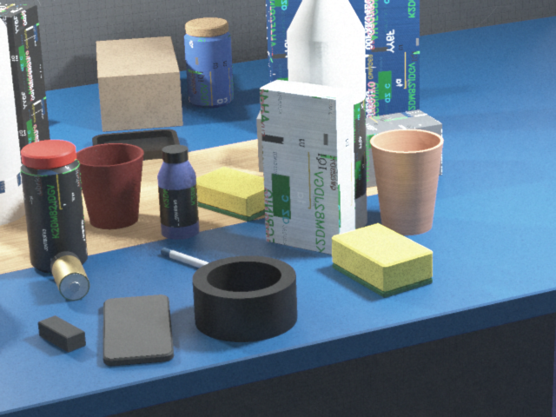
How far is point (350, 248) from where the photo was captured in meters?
1.540

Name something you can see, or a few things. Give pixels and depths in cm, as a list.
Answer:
- cup (407, 178): 162.6 cm
- phone (137, 330): 143.6 cm

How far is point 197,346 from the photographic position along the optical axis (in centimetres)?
141.7

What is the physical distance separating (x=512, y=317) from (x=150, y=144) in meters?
0.676

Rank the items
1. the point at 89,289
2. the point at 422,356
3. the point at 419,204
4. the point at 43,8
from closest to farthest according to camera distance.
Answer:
1. the point at 89,289
2. the point at 419,204
3. the point at 43,8
4. the point at 422,356

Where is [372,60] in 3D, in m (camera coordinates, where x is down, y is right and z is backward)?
(-0.204, 0.130, -1.973)

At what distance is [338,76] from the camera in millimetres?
1601

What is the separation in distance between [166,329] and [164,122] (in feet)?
2.229

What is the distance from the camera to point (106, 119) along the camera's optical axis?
2054 millimetres

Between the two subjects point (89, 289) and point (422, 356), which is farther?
point (422, 356)

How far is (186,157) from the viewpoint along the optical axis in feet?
5.426

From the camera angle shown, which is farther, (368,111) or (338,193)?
(368,111)

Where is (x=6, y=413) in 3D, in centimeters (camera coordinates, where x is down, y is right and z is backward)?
(18.8, -24.8, -130.9)

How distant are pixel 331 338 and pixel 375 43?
65.3 centimetres

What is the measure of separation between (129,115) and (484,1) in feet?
2.567

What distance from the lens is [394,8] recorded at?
195.1 cm

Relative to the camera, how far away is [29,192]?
5.123ft

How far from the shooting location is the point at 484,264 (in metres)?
1.576
